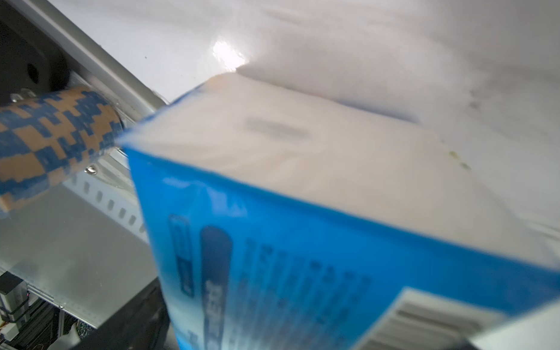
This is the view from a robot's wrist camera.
- From the camera's point of view, which is nearer: point (157, 339) or point (98, 199)? Use a full sentence.
- Looking at point (157, 339) and point (98, 199), the camera sits closer to point (157, 339).
- From the camera's point of view, which is nearer: point (106, 312) or point (129, 19)? Use a full sentence.
- Looking at point (106, 312) and point (129, 19), the camera sits closer to point (129, 19).
- Find the depth of point (41, 98). Use a full sentence.
- Point (41, 98) sits 93mm from the camera.
- Let me check the distance from point (423, 124) to point (41, 98). Use a full sentence.
- The straight-line distance between point (423, 124) and point (41, 98) is 180mm.
- Depth reading at point (423, 124)? Use a full sentence.
- The depth of point (423, 124) is 89mm.
